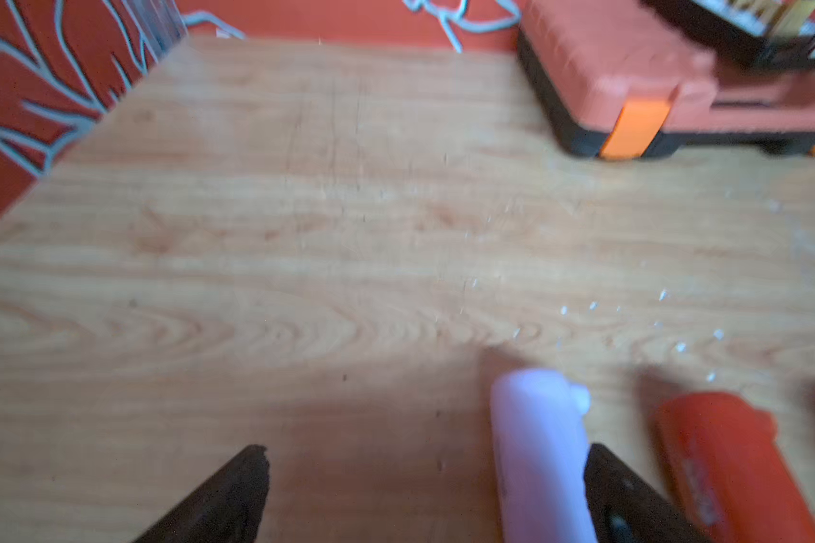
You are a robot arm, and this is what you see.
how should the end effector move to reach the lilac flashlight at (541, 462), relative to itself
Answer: That's 4.4 cm right, 2.4 cm down and 1.6 cm forward.
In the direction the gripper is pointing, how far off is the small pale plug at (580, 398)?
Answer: Around 3.8 cm to go.
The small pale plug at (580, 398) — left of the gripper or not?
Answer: No
